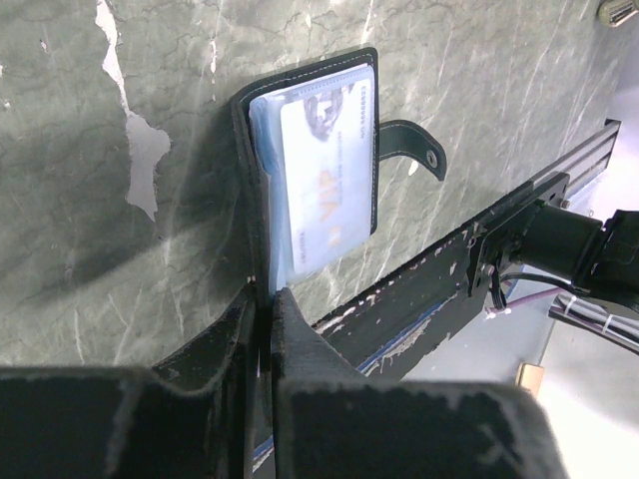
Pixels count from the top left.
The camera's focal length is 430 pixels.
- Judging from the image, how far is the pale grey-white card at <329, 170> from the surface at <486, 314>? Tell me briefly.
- Somewhere around 0.362 m.
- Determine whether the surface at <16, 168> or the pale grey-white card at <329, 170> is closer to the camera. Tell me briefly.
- The surface at <16, 168>, by the look of it.
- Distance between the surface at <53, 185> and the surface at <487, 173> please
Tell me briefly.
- 0.325 m
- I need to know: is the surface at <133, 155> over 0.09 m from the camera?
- yep
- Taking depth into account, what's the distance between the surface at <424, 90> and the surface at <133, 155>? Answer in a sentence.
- I'd say 0.178 m.
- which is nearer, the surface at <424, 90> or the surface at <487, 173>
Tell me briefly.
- The surface at <424, 90>.
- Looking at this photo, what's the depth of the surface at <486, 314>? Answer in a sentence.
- I'd say 0.491 m.
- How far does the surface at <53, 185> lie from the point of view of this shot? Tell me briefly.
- About 0.129 m from the camera.
